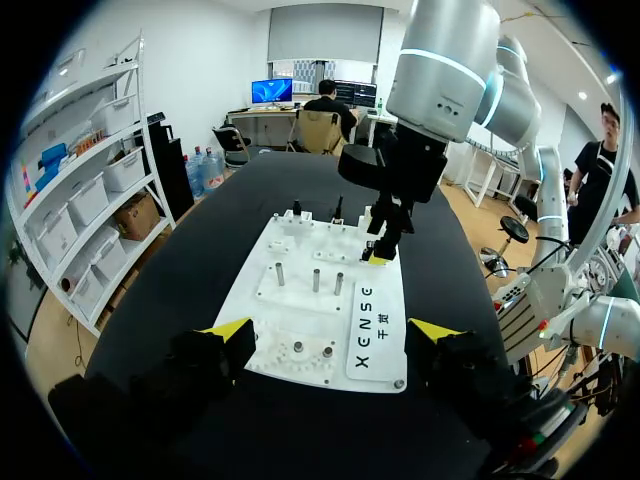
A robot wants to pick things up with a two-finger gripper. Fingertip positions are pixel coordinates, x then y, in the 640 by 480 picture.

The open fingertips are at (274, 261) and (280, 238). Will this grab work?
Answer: Yes

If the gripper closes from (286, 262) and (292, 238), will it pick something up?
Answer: No

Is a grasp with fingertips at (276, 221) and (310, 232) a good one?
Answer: No

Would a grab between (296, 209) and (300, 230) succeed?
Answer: Yes

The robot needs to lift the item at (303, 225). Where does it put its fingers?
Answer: [[282, 214], [316, 223]]

